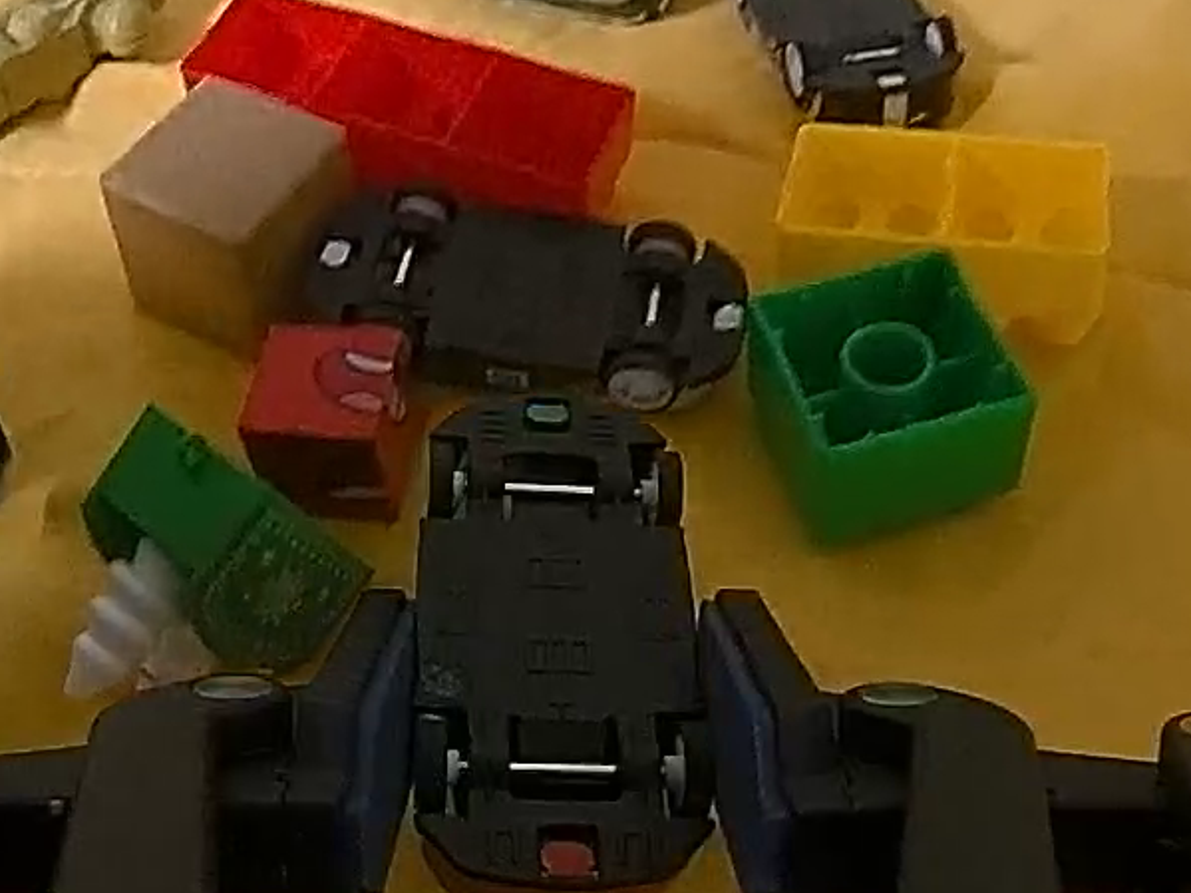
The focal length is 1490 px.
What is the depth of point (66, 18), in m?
0.284
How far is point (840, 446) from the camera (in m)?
0.203
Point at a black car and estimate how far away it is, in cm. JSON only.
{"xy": [848, 34], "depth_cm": 26.2}
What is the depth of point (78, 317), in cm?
24.7
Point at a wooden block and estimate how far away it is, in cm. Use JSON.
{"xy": [217, 205], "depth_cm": 22.4}
